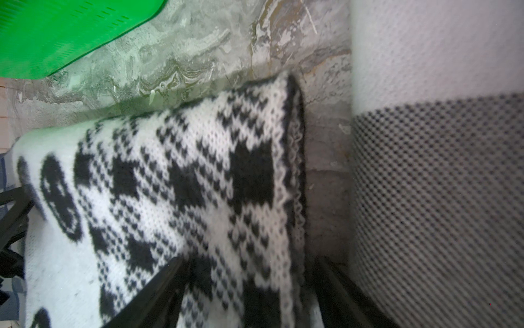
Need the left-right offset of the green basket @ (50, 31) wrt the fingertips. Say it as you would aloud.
Eighteen centimetres to the left.
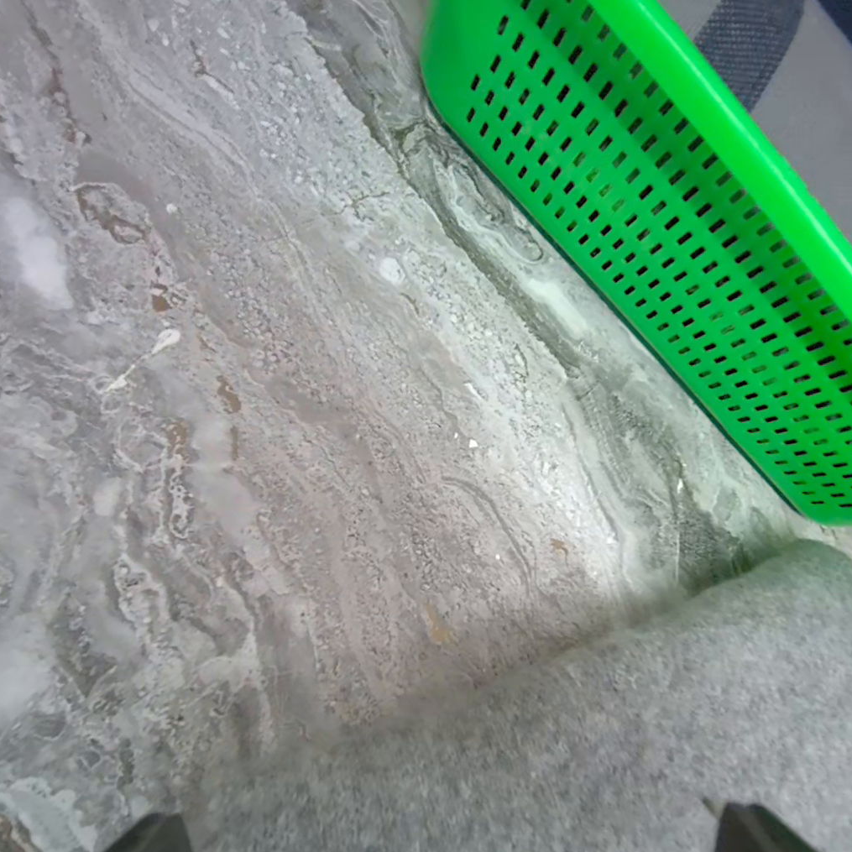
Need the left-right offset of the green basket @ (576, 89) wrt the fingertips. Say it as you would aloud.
Four centimetres to the right.
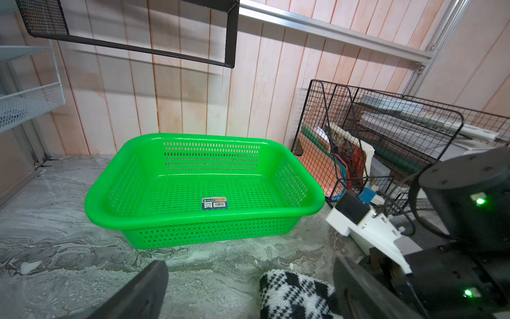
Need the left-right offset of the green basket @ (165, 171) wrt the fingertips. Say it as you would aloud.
Twenty-one centimetres to the left.
